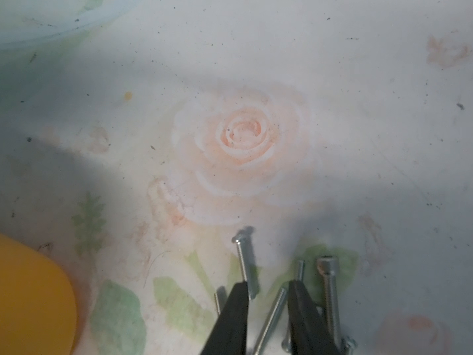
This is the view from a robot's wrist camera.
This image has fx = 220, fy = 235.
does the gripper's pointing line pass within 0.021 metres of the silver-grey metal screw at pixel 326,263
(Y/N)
N.
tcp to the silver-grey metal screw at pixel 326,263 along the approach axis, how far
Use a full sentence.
To be level with the silver-grey metal screw at pixel 326,263, the gripper must still advance 0.028 metres.
